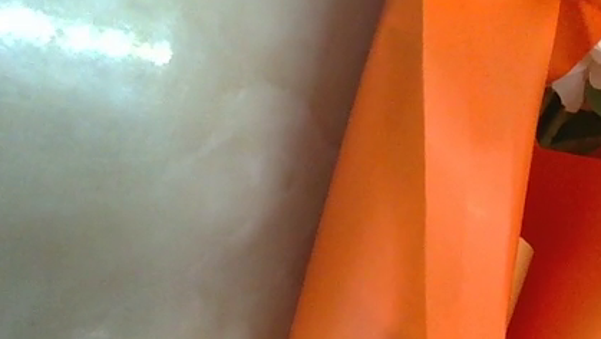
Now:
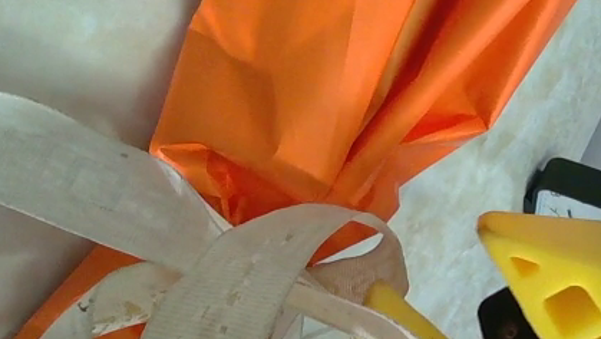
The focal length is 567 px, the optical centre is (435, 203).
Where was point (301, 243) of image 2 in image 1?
out of view
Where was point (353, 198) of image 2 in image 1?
out of view
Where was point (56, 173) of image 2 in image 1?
out of view
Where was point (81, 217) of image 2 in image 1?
out of view
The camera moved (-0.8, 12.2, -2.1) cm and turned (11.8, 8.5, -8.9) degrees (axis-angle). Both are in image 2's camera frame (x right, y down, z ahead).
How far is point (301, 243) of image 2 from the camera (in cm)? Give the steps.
Match in image 1: out of view, so can't triangulate
Estimated depth ≈ 12.7 cm
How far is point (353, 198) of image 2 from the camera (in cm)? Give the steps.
Match in image 1: out of view, so can't triangulate
Estimated depth ≈ 17.4 cm
